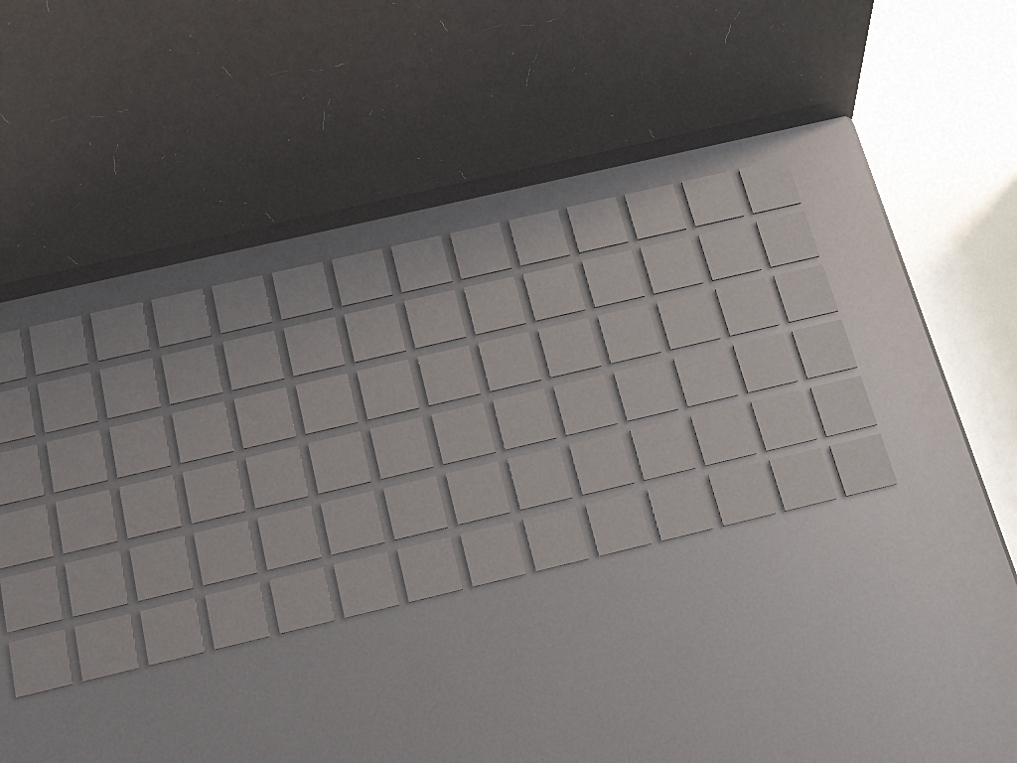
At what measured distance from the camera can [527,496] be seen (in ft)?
1.443

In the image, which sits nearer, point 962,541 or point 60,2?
point 60,2

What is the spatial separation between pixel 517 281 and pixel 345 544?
9.8cm

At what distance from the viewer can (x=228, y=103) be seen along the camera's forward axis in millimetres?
416

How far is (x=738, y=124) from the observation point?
474mm

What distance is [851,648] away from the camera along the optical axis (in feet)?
1.400

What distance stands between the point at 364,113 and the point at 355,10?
3.8cm

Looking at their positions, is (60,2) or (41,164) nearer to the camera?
(60,2)

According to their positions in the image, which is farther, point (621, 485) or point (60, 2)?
point (621, 485)

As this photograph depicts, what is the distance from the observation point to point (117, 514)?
43.8 cm

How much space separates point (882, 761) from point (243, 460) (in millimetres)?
204

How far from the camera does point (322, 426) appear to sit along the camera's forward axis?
44.7 cm

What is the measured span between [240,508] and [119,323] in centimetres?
7.1

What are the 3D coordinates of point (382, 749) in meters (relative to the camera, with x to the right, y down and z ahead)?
(-0.035, 0.103, 0.417)

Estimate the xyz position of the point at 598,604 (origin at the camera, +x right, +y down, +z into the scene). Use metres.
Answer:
(0.026, 0.065, 0.430)

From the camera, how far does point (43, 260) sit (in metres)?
0.449

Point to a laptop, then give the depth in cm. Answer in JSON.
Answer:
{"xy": [474, 394], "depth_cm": 45.0}

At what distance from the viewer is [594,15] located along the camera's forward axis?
1.382ft
